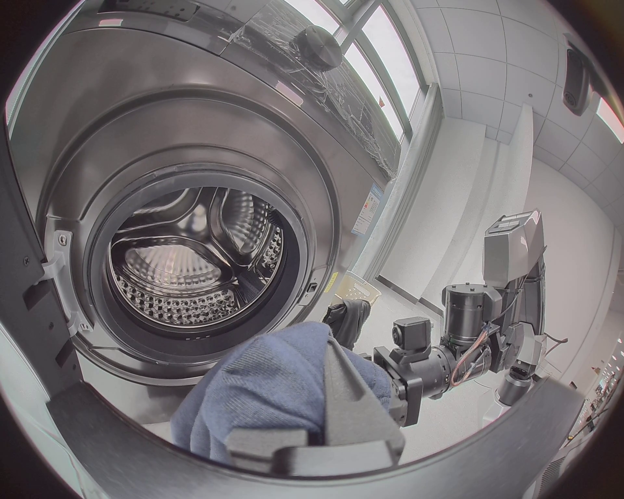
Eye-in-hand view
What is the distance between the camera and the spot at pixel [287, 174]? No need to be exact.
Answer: 20 cm
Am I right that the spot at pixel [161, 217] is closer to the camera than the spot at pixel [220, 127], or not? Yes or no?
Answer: no
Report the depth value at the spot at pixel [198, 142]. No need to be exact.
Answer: 12 cm
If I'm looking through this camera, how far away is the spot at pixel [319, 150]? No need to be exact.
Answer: 20 cm
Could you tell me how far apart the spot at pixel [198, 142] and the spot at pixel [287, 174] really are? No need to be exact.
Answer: 11 cm
